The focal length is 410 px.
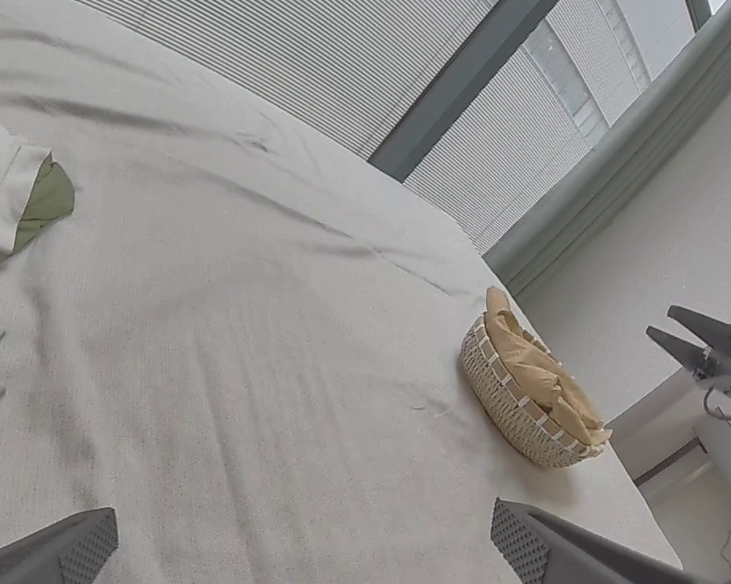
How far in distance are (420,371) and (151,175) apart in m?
0.388

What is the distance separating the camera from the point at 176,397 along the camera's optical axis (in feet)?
0.806

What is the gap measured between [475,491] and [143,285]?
38.2 centimetres

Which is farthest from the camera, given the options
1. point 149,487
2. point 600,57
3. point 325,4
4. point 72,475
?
point 600,57

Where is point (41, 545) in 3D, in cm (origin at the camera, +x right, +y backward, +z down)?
(-6.0, -5.4, 4.9)

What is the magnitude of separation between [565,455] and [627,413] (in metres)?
1.649

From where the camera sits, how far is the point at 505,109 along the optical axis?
1.438m

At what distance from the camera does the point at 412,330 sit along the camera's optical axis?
0.571 meters

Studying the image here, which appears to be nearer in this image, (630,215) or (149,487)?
(149,487)

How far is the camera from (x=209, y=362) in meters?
0.286

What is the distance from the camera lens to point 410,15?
1186 mm

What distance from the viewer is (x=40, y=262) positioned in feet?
0.755

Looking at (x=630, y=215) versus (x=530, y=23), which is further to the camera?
(x=630, y=215)

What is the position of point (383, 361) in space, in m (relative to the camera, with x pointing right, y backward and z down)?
(0.022, -0.457, 0.078)

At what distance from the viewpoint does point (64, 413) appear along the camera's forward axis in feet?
0.597

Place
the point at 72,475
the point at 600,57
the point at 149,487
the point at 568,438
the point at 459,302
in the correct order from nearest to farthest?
1. the point at 72,475
2. the point at 149,487
3. the point at 568,438
4. the point at 459,302
5. the point at 600,57

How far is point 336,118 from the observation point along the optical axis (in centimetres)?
133.9

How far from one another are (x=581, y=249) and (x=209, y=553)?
215.7 centimetres

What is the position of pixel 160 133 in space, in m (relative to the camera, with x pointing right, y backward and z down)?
(-0.263, -0.471, -0.213)

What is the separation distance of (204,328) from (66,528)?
25.2 centimetres

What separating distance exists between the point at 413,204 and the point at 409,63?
0.507 metres

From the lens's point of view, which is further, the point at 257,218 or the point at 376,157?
the point at 376,157

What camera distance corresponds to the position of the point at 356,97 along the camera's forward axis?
1.319m
